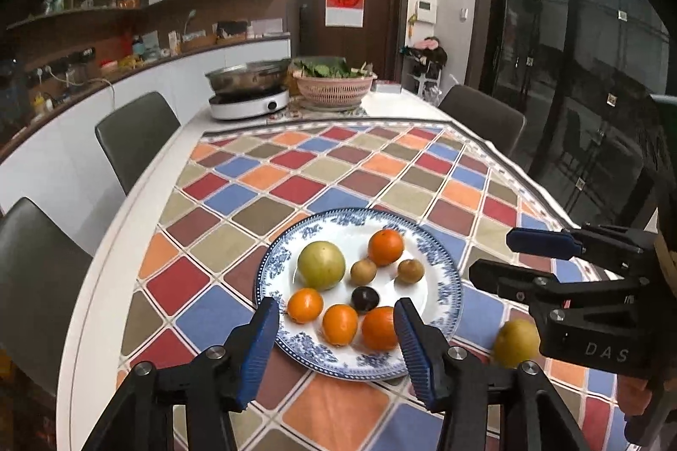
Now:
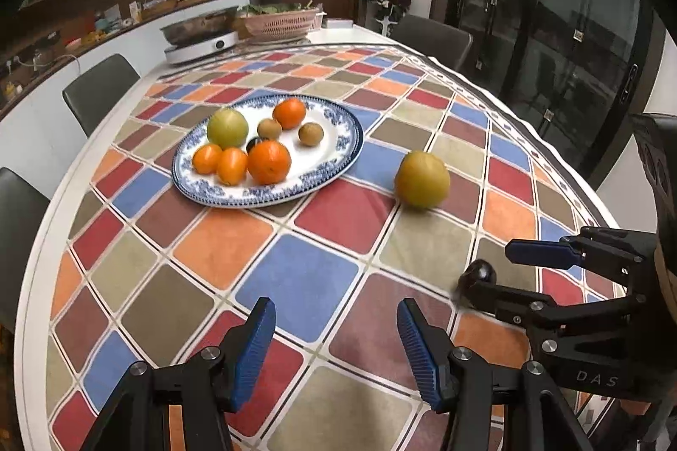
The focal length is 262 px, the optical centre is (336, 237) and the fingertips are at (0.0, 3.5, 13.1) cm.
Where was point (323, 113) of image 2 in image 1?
[417, 244]
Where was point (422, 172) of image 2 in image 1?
[519, 343]
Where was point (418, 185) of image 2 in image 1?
[516, 356]
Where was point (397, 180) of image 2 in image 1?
[497, 348]
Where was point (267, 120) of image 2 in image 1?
[363, 260]
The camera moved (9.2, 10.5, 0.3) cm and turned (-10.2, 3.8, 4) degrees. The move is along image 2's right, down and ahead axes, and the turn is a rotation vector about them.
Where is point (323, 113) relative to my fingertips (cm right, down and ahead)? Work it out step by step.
Same point in image 1: (417, 244)
Lens distortion: too large to triangulate
Depth ≈ 30.7 cm
Right of the camera ≈ -1.6 cm
Down from the camera ≈ -15.9 cm
Offset = (right, down, depth) - fingertips = (-1.6, -15.9, 30.7) - (0.0, 3.5, 13.1) = (-1.6, -19.4, 17.6) cm
Would the fingertips close on that exact spot? no
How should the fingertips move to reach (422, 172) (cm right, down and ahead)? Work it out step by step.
Same point in image 1: (519, 343)
Lens distortion: too large to triangulate
Depth ≈ 19.6 cm
Right of the camera ≈ 6.8 cm
Down from the camera ≈ -5.2 cm
Offset = (right, down, depth) - fingertips = (6.8, -5.2, 19.6) - (0.0, 3.5, 13.1) = (6.8, -8.7, 6.5) cm
Would the fingertips close on that exact spot? no
